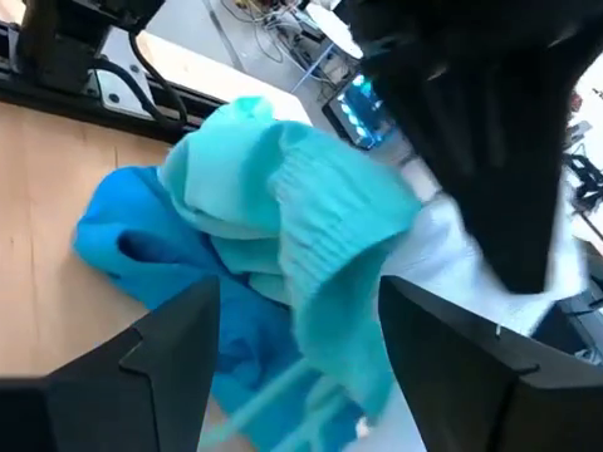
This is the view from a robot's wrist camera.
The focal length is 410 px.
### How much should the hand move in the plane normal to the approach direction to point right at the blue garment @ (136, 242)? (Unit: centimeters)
Go 9.0 cm left and 4.7 cm down.

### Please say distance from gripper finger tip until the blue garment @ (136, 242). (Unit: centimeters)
Distance is 18.0 cm.

